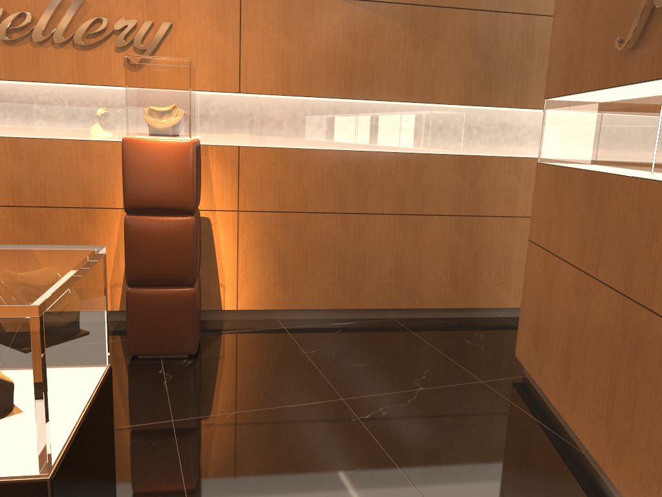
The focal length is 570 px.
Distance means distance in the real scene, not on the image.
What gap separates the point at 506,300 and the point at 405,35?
2.45 meters

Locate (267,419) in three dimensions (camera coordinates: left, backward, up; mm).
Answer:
(352, -3206, -953)

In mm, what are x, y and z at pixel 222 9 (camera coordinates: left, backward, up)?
(811, -4295, 1790)

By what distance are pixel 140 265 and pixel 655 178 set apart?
2.97 metres

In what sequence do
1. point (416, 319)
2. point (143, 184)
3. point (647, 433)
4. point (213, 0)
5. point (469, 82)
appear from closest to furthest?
point (647, 433), point (143, 184), point (213, 0), point (469, 82), point (416, 319)

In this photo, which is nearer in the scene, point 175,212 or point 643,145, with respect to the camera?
point 643,145

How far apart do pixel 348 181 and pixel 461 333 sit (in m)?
1.56

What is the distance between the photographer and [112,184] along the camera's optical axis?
4.42 m

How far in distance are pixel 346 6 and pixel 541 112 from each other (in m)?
1.86

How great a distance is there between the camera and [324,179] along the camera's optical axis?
4677 millimetres

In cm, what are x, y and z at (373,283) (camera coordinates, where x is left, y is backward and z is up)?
(-36, -492, -30)

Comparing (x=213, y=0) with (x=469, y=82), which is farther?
(x=469, y=82)

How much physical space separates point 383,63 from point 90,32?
2.20m

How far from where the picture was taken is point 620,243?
259 centimetres

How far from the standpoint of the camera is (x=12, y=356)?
1.13 metres

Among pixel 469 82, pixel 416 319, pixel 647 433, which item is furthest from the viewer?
pixel 416 319

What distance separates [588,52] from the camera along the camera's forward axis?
9.95 ft

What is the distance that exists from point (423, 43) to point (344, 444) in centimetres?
317

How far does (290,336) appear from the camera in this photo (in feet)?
14.8

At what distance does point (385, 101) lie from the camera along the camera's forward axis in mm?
4632

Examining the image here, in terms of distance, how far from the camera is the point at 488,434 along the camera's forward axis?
314 centimetres

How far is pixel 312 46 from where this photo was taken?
4452 mm
